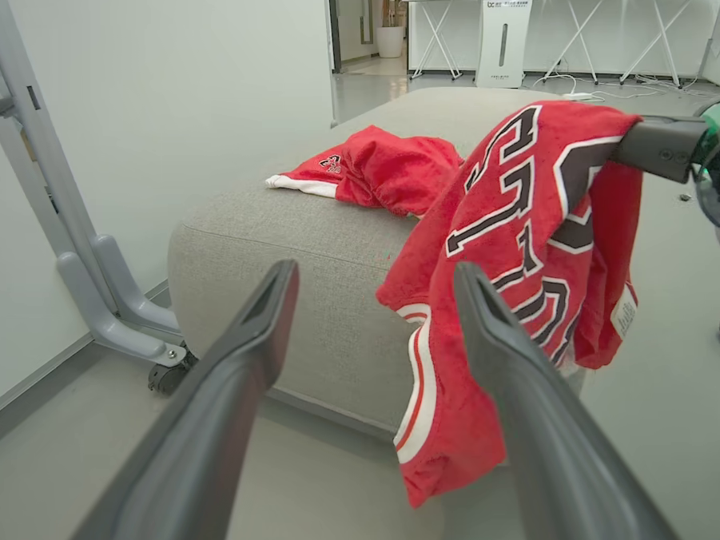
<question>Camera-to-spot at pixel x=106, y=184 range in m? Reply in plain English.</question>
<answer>The depth is 0.692 m.</answer>
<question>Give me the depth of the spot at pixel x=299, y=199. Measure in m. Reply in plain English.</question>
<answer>0.506 m.</answer>
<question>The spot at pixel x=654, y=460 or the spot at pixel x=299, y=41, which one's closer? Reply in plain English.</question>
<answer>It looks like the spot at pixel x=654, y=460 is nearer.</answer>
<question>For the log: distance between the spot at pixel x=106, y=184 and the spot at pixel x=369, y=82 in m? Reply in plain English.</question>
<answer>I get 3.636 m.</answer>
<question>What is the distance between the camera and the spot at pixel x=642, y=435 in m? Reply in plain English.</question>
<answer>It's 0.583 m away.</answer>
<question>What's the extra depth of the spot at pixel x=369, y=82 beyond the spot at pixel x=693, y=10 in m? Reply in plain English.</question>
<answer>1.262 m more distance.</answer>
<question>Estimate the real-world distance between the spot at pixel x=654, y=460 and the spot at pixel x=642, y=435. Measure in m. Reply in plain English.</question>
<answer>Roughly 0.040 m in a straight line.</answer>
